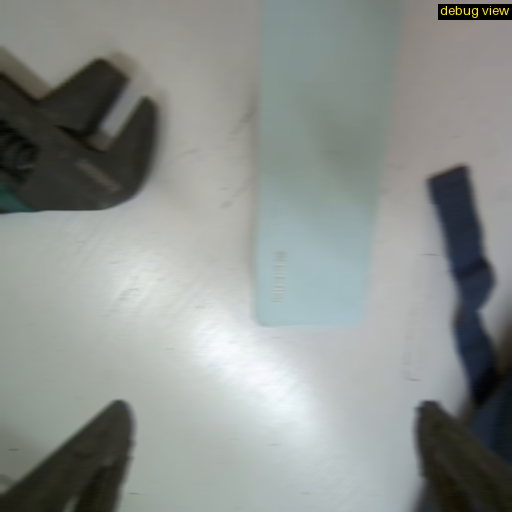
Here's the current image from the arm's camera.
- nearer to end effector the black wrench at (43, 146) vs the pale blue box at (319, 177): the pale blue box
